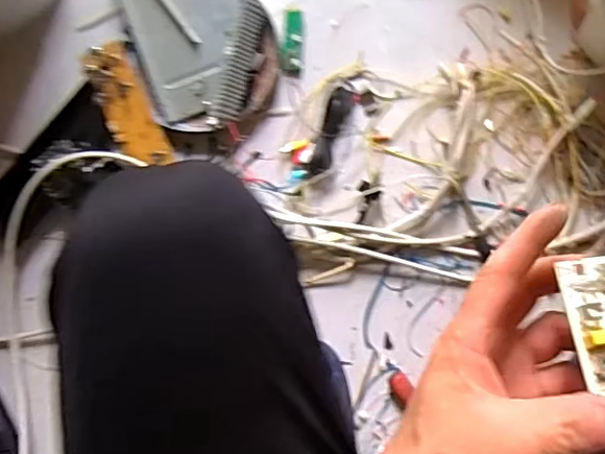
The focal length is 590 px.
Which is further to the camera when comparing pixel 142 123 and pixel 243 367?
pixel 142 123

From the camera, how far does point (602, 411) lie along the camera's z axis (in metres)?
0.250

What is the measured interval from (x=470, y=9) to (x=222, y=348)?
558mm

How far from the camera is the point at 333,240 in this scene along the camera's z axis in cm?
73.7

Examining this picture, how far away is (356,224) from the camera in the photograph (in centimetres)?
71.8

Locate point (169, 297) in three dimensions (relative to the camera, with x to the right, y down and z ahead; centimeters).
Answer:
(-7.4, 3.9, 36.7)

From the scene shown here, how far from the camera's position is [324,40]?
0.755 meters

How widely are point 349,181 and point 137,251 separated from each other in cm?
42.4

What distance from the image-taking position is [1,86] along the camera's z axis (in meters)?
0.864

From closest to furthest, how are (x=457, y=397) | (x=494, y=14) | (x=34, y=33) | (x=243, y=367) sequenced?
(x=457, y=397)
(x=243, y=367)
(x=494, y=14)
(x=34, y=33)

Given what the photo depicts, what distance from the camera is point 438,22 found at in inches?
28.55

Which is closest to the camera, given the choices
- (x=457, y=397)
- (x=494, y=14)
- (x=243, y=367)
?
(x=457, y=397)

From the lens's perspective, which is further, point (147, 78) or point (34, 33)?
point (34, 33)

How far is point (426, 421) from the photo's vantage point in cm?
28.2

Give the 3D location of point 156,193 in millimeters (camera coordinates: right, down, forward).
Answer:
(-81, -21, 357)

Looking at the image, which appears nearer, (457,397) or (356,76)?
(457,397)

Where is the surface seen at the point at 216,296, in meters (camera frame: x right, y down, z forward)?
(-0.049, 0.040, 0.375)

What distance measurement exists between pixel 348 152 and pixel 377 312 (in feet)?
0.656

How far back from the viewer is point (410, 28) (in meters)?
0.735

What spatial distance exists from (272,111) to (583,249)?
16.74 inches

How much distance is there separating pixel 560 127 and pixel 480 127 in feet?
0.323

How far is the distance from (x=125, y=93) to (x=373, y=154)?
315 millimetres

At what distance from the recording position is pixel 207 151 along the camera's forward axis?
2.545 ft
